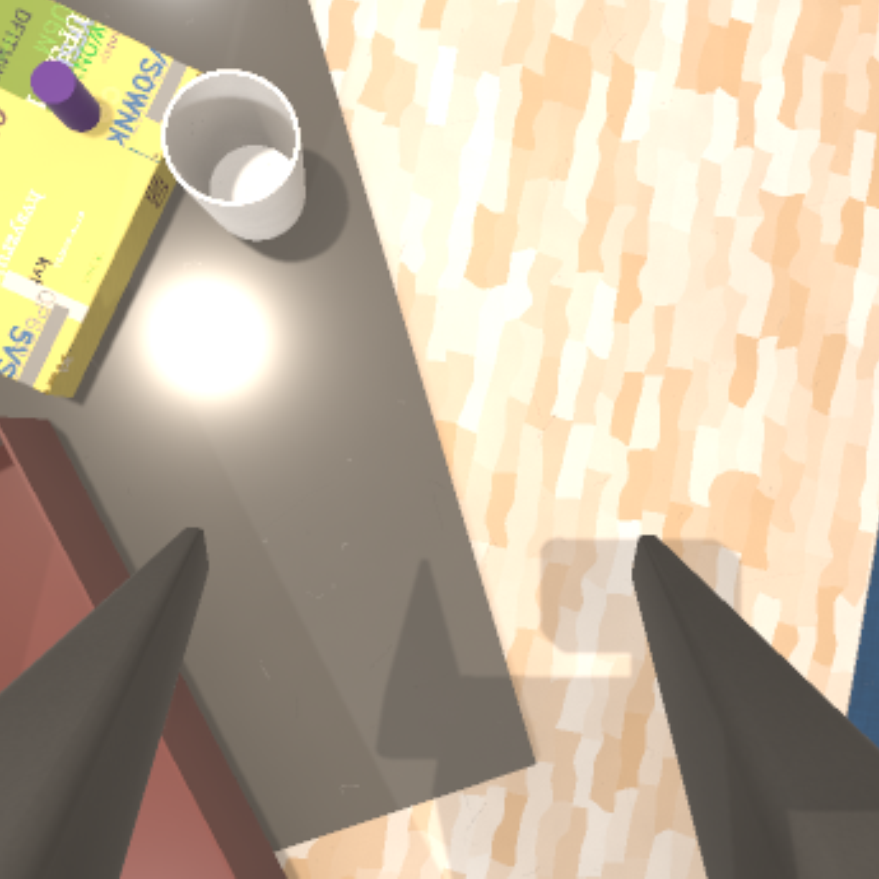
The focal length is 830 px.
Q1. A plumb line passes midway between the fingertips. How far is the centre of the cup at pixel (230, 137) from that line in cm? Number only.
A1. 13

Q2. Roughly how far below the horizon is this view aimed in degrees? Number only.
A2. 85

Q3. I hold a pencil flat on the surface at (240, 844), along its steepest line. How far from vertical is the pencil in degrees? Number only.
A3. 0

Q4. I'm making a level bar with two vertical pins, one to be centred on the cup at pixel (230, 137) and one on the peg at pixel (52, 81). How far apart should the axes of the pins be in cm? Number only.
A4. 6

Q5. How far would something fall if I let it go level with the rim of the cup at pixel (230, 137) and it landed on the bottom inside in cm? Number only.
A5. 6

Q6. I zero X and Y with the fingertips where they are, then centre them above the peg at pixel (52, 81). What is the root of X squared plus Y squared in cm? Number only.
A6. 18

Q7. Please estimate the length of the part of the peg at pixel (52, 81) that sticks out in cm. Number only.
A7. 3

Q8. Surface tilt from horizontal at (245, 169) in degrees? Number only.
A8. 0

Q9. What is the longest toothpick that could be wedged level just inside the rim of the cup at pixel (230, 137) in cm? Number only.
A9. 4

